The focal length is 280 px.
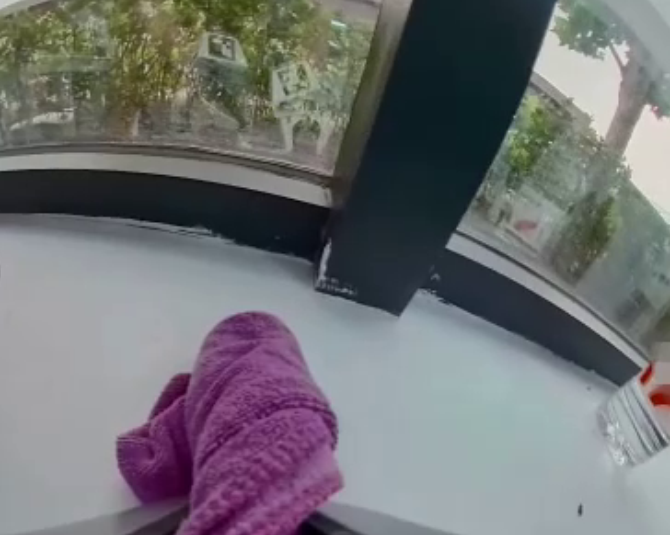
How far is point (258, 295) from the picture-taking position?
0.196m

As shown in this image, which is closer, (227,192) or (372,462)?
(372,462)

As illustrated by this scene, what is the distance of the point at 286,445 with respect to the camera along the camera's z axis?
0.216 ft

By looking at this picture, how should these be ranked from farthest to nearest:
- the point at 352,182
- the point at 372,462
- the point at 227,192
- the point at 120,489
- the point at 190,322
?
the point at 227,192 > the point at 352,182 > the point at 190,322 > the point at 372,462 > the point at 120,489

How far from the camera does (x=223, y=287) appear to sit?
0.624 feet

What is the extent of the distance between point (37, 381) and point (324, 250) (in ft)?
0.680

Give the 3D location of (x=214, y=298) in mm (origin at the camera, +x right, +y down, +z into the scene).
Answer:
(-81, 19, 178)

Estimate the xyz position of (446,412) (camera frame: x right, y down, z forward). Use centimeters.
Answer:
(7.9, 9.0, 17.1)

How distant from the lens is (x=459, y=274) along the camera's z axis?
271mm

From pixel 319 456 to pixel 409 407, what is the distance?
0.362 feet

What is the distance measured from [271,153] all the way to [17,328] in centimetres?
27.3

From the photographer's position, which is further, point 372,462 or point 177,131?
point 177,131

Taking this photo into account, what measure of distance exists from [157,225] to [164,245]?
0.030 meters

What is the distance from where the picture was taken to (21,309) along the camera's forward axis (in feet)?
0.361

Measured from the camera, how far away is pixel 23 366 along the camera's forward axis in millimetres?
84

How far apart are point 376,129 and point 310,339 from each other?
0.131 meters

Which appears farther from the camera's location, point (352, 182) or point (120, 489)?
point (352, 182)

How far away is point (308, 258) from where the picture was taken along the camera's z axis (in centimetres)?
25.3

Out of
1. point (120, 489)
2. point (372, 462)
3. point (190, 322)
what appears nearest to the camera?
point (120, 489)

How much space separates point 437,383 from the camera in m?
0.190

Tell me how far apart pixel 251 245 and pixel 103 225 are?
0.142m

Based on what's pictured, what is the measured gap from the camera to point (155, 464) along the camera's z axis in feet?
0.235

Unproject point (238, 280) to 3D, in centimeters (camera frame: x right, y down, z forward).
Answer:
(-7.1, 0.8, 20.2)
